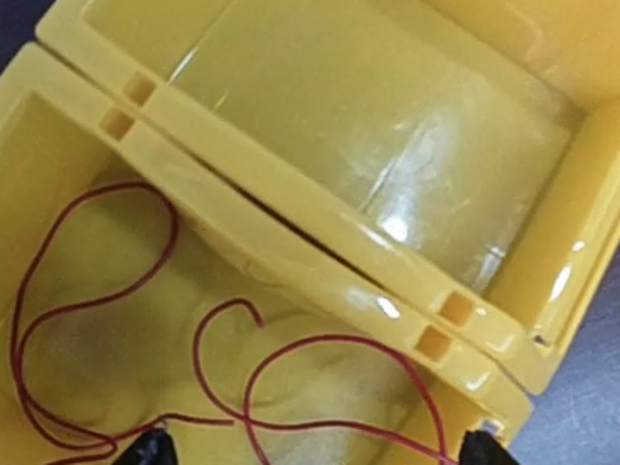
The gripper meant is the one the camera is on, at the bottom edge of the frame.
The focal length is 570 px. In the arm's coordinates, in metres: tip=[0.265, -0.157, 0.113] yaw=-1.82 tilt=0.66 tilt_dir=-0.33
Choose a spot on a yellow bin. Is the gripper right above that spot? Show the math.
Yellow bin: at (391, 39)
Where the gripper would land: (298, 381)
Error right in the picture ~ 0.035 m
Error up in the picture ~ 0.127 m
Picture right, in the arm's axes = (cos(yaw), sin(yaw)) = (cos(-1.82), sin(-1.82)) = (-0.247, -0.969)
Picture up, in the arm's axes = (-sin(yaw), cos(yaw)) = (0.969, -0.247)
Move = error right * picture right + error up * picture up = 0.035 * (-0.247, -0.969) + 0.127 * (0.969, -0.247) = (0.114, -0.065) m
New position = tip + move = (0.265, -0.157) + (0.114, -0.065) = (0.379, -0.222) m
Distance to move = sqrt(0.114**2 + (-0.065)**2) = 0.131 m
Lined up (within 0.02 m)? 0.131 >= 0.02, so no
